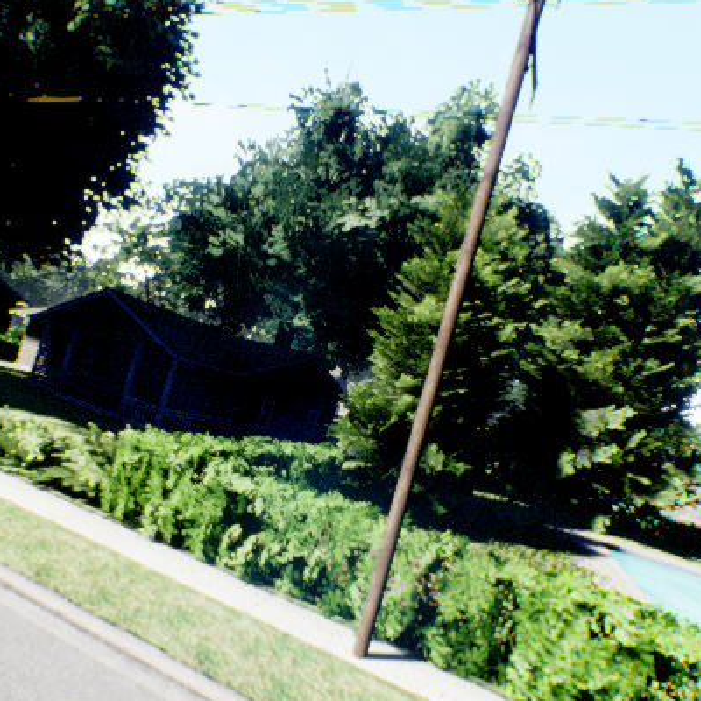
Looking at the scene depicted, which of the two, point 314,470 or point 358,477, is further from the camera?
point 358,477

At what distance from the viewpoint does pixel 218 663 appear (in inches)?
243

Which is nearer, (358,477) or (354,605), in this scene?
(354,605)

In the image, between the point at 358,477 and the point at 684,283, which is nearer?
the point at 358,477

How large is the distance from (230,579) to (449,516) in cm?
1735

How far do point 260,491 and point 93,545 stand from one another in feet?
9.33

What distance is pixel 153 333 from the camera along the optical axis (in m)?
23.9

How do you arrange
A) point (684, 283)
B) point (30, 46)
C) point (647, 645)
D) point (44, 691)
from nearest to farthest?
point (44, 691) → point (647, 645) → point (30, 46) → point (684, 283)

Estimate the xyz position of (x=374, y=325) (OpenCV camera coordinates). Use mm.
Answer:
(1402, -1606, 39141)

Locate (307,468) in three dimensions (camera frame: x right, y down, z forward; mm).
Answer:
(-1477, 3911, 18046)

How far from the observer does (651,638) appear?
8.19 meters

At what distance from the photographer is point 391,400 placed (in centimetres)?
2054

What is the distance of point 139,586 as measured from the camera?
7.56 meters

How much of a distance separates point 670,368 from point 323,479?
88.2 feet

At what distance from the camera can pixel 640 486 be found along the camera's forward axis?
36.4m

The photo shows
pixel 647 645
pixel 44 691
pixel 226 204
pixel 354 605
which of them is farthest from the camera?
pixel 226 204

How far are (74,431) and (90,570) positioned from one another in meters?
12.5

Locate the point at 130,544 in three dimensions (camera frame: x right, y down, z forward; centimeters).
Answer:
(-382, 336, 914)

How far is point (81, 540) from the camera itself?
858 cm

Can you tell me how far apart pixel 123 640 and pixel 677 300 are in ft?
133

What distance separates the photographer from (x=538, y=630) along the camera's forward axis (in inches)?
330

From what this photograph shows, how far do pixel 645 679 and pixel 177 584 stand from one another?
6.47 m

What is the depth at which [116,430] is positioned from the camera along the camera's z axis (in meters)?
21.6
